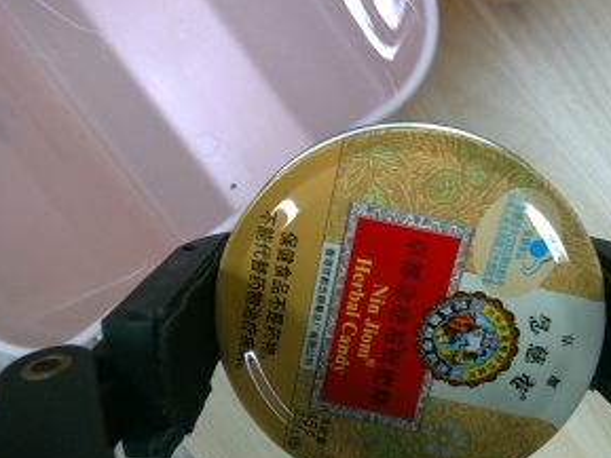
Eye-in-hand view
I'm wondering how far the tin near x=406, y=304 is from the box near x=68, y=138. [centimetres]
Around 25.4 centimetres, point to point.
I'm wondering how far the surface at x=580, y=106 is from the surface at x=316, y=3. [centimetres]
Around 14.6 centimetres, point to point.
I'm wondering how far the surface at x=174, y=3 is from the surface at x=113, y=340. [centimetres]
Around 23.1 centimetres, point to point.
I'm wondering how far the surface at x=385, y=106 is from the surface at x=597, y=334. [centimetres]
Around 18.5 centimetres, point to point.
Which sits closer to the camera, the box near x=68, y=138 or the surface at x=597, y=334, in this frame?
The surface at x=597, y=334.
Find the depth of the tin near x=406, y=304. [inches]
Looks like 2.7 inches.
